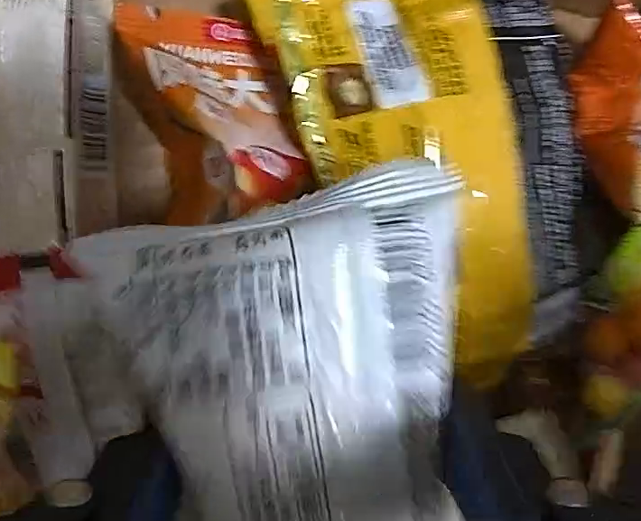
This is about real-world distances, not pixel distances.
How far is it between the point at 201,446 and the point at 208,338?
0.021 metres

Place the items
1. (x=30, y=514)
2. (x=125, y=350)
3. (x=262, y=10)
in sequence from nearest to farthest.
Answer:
(x=30, y=514)
(x=125, y=350)
(x=262, y=10)

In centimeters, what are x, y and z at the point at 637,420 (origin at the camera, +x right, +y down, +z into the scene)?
(14.9, 7.6, 22.1)

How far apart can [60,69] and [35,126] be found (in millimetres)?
16

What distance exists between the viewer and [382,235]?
0.098 m

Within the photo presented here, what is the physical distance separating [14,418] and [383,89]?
122 millimetres

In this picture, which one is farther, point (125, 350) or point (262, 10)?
point (262, 10)

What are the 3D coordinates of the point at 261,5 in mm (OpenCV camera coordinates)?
(-16, -69, 138)

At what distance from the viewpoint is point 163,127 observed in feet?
0.453

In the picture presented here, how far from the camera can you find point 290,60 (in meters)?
0.138

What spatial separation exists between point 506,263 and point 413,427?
0.071 m

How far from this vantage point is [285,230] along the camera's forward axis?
9.5 cm

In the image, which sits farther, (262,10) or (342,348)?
(262,10)

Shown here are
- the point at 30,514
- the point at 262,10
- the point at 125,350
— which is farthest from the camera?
the point at 262,10

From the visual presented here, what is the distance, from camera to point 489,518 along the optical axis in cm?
7.7

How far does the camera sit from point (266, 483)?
0.097 metres

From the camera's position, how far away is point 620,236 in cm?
17.7

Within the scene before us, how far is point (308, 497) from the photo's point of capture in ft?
0.323

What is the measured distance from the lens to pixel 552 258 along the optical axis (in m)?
0.163

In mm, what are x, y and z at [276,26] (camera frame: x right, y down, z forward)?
(-12, -62, 138)

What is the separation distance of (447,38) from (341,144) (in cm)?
4.5

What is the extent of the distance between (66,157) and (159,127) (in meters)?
0.027

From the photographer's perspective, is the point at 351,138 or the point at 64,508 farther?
the point at 351,138
